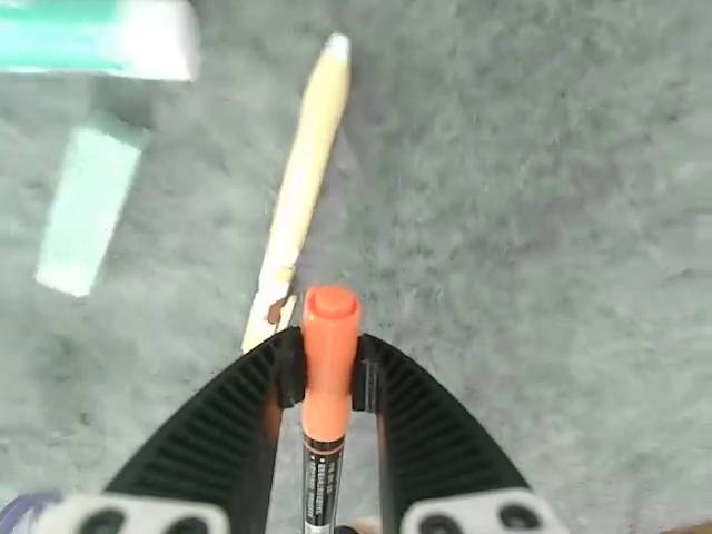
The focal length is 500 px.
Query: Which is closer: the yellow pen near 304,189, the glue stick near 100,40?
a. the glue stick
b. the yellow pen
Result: a
